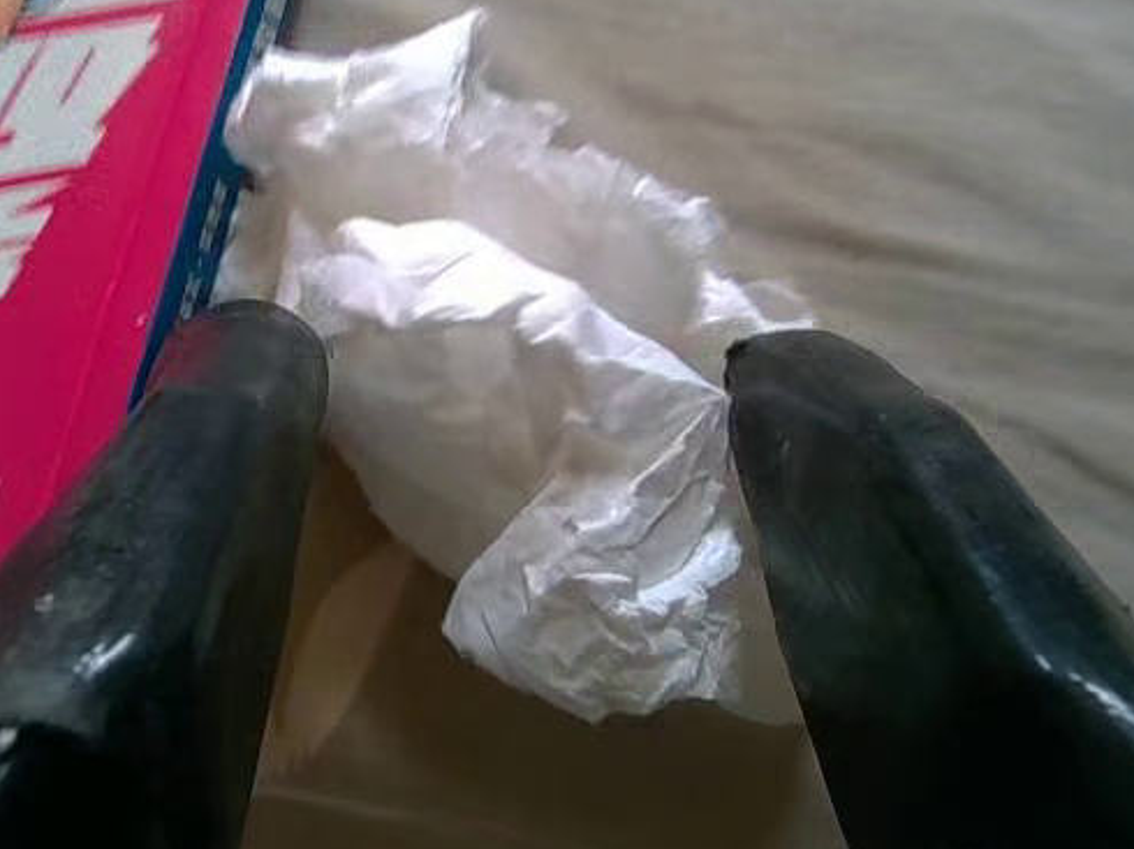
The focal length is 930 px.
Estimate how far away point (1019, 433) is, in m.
0.126
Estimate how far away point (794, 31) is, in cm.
13.8
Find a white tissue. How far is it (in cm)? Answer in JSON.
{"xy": [528, 308], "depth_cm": 9.6}
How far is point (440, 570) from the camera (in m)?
0.109
